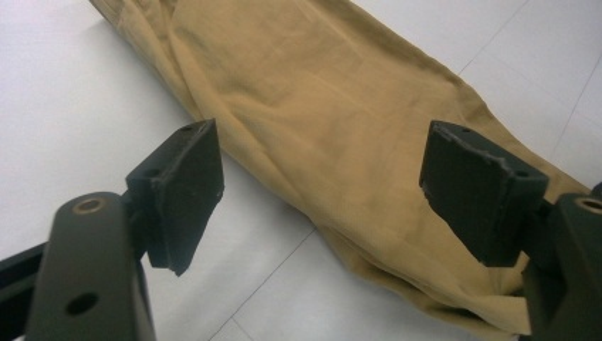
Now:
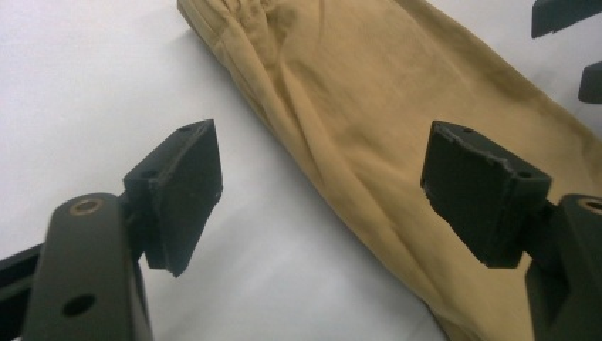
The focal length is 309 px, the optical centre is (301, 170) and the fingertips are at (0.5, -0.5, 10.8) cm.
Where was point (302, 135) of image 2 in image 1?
[186, 86]
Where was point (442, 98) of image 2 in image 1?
[325, 57]
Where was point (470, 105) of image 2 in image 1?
[356, 63]
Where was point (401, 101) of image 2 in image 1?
[279, 57]
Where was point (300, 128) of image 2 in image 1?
[184, 81]
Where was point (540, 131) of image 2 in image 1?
[420, 82]
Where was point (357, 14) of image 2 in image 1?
out of view
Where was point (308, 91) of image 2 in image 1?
[193, 52]
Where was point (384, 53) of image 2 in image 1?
[263, 19]
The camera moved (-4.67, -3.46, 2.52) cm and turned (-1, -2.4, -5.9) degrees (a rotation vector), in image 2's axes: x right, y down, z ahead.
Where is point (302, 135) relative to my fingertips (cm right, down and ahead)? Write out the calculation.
Match in image 1: (186, 86)
Lens distortion: small
With the camera's turn undone = (186, 86) rotated by (1, 2.4, 5.9) degrees = (209, 71)
Shift in x = 209 - 302 = -93 px
Pixels from centre = 209 - 301 = -92 px
Depth = (focal length × move right - pixels from centre × move ahead) / shift = (309 × (-4.67) - (-92) × 2.52) / (-93) = (-1443.03 - (-231.84)) / (-93) = -1211.19 / (-93) = 13.0 cm
Right of the camera = (x - centre x) × depth / focal length = (302 - 301) × 13.0 / 309 = 0.0 cm
Down from the camera = (y - centre y) × depth / focal length = (135 - 170) × 13.0 / 309 = -1.5 cm
From the fingertips = (right, down, depth) - fingertips = (0.0, -1.5, 13.0) - (0.5, -0.5, 10.8) = (-0.5, -1.0, 2.2) cm
Between the fingers? no
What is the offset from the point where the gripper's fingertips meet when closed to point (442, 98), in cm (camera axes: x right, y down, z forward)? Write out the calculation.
Match in image 1: (325, 57)
Lens distortion: small
With the camera's turn undone = (325, 57) rotated by (1, 2.4, 5.9) degrees = (350, 54)
Shift in x = 350 - 442 = -92 px
Pixels from centre = 350 - 301 = 49 px
Depth = (focal length × move right - pixels from centre × move ahead) / shift = (309 × (-4.67) - 49 × 2.52) / (-92) = (-1443.03 - 123.48) / (-92) = -1566.51 / (-92) = 17.0 cm
Right of the camera = (x - centre x) × depth / focal length = (442 - 301) × 17.0 / 309 = 7.8 cm
Down from the camera = (y - centre y) × depth / focal length = (98 - 170) × 17.0 / 309 = -4.0 cm
From the fingertips = (right, down, depth) - fingertips = (7.8, -4.0, 17.0) - (0.5, -0.5, 10.8) = (7.3, -3.5, 6.2) cm
Between the fingers? no
